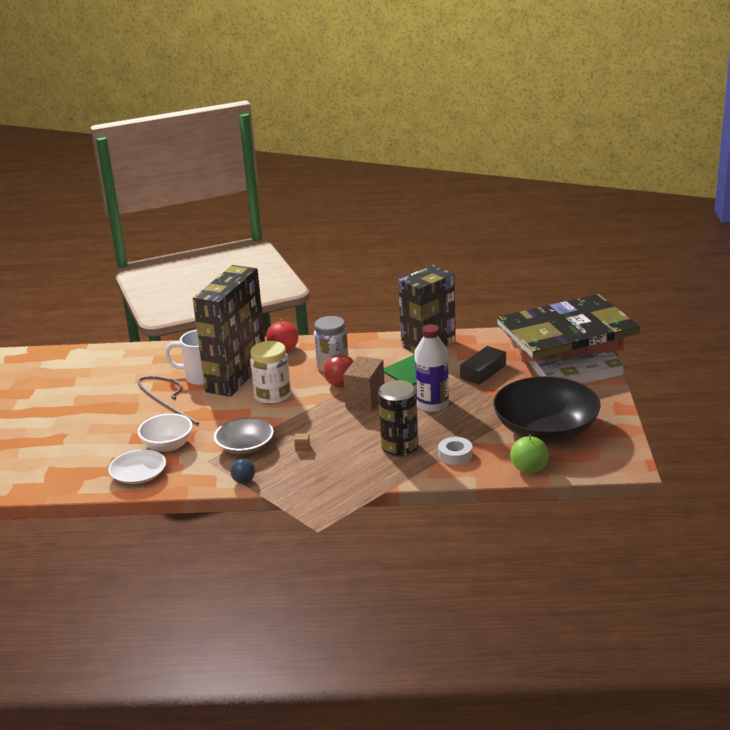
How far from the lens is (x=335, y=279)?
13.806ft

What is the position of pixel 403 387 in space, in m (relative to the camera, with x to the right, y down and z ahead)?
(0.066, 0.040, 2.099)

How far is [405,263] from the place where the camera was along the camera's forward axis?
4.298 m

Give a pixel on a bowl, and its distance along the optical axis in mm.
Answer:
(547, 407), 2233 mm

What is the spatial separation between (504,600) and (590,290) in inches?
62.87

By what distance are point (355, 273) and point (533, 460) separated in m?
2.286

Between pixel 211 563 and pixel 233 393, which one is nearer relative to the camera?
pixel 233 393

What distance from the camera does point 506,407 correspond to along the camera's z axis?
2211 millimetres

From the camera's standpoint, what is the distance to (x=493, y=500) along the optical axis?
204.7 cm

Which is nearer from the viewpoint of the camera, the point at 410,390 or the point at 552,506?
the point at 410,390

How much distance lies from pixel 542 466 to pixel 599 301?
1.725 feet

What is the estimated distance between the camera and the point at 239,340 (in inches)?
92.19

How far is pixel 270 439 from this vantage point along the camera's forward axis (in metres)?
2.161

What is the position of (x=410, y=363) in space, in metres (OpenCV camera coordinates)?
(0.091, -0.002, 2.411)

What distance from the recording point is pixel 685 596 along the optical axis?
2689 millimetres

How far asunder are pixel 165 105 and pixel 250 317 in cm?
339.3

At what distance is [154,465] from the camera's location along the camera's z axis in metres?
2.142
